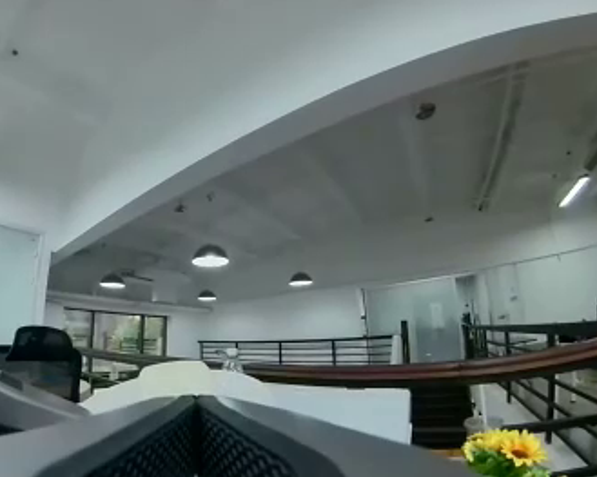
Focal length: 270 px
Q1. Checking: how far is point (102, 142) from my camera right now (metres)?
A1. 2.38

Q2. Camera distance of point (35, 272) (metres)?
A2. 2.16

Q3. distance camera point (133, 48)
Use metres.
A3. 1.99

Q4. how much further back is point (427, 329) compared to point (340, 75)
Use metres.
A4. 4.62

